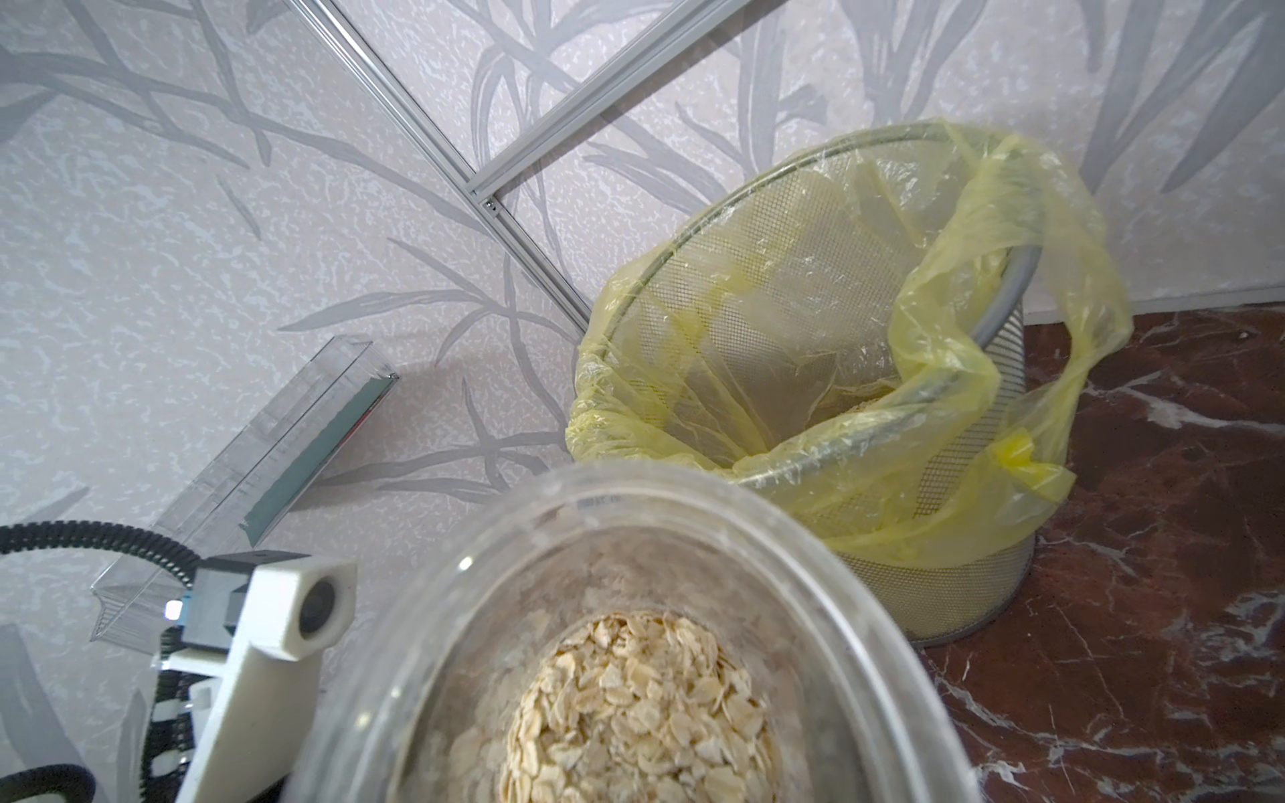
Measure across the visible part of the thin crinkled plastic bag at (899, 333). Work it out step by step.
Real span ≈ 27.9 cm
Opposite edges: (657, 247), (1077, 397)
Apparent span = sqrt((1077 - 657)^2 + (397 - 247)^2) = 446 px
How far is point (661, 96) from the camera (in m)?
0.49
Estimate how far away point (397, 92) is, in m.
0.64
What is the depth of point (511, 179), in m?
0.66
